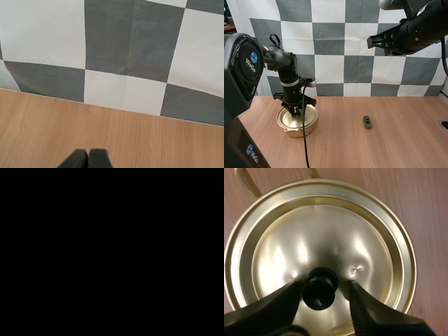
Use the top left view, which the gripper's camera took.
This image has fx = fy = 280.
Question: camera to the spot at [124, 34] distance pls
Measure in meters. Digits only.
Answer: 0.466

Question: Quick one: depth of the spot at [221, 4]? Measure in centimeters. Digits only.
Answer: 38.5

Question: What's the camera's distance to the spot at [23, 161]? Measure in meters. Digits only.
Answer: 0.492

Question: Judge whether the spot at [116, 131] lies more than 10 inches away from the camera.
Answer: yes

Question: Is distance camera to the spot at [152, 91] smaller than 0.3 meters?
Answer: no

